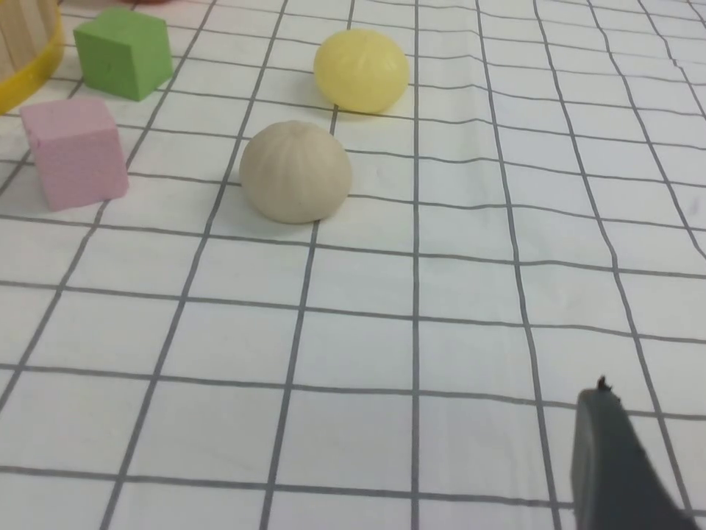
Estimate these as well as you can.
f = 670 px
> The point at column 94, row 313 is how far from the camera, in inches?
Depth: 11.1 in.
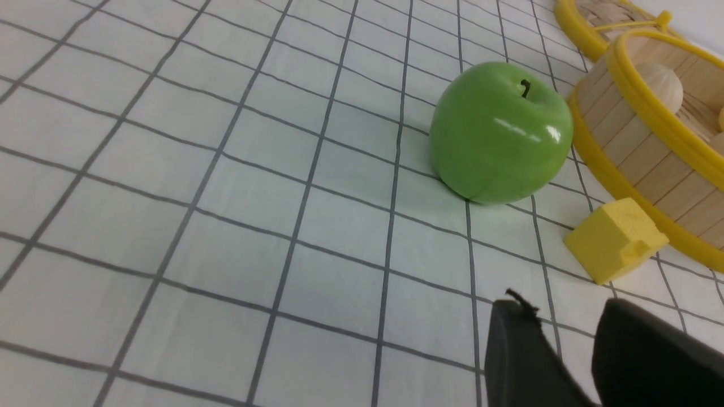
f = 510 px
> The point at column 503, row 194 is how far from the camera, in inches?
Depth: 11.6 in.
